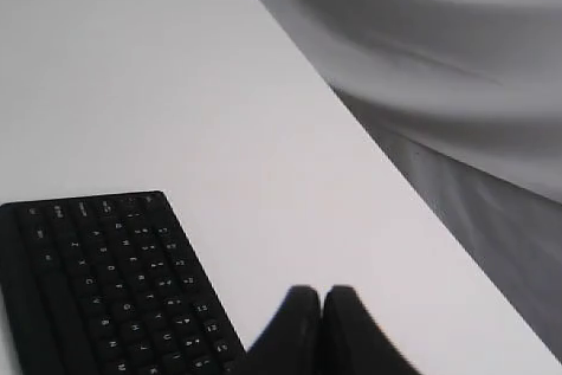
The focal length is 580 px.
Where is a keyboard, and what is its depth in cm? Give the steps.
Pixel: (123, 334)
Edge pixels: (17, 351), (208, 280)
Span in pixels = sqrt((208 - 17)^2 + (351 - 280)^2) = 204 px
Physical span: about 14.9 cm
Distance from the camera = focal length * physical span / span in pixels = 580 * 14.9 / 204 = 42.4 cm
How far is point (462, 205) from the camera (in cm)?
133.4
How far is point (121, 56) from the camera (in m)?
0.732
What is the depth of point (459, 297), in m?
0.665
